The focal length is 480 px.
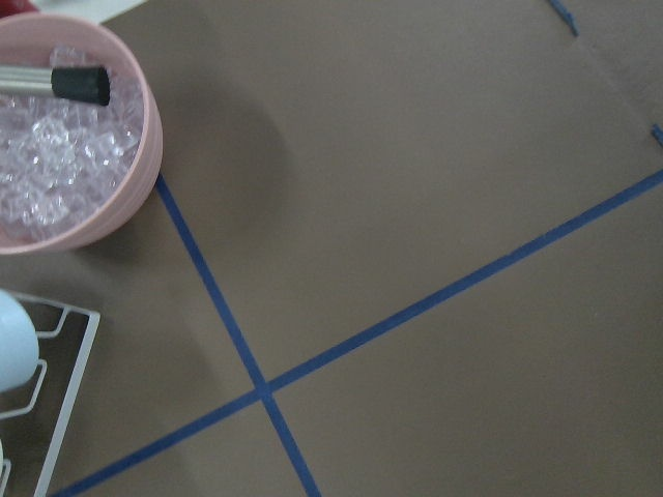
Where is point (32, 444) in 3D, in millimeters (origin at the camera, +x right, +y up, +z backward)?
(-247, -160, -396)

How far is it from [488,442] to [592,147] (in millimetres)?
260

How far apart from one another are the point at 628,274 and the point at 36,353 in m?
0.45

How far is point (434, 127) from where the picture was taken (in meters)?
0.42

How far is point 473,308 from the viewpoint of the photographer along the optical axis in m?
0.39

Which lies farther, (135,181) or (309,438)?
(309,438)

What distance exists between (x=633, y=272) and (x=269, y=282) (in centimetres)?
29.8

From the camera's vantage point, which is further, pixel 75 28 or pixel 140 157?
pixel 75 28

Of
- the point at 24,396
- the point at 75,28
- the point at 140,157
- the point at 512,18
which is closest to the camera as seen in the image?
the point at 140,157

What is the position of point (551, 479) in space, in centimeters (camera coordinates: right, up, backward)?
(16.7, -17.4, -36.6)

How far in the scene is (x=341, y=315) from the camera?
0.40 meters

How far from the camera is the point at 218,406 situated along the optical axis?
39.4 cm

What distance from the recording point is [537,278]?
394 millimetres

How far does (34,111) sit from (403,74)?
0.31 metres

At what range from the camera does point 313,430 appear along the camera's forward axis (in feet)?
1.26

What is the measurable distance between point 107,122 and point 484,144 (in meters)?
0.31

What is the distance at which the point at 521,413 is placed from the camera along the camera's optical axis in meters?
0.38

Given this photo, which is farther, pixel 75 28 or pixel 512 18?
pixel 512 18

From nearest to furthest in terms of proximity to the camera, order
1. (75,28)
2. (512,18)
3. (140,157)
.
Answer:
(140,157) → (75,28) → (512,18)

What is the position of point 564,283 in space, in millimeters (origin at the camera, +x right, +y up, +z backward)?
(189, -26, -392)

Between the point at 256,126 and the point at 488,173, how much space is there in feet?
0.69

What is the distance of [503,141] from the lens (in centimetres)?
41.7

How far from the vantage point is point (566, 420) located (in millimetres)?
372
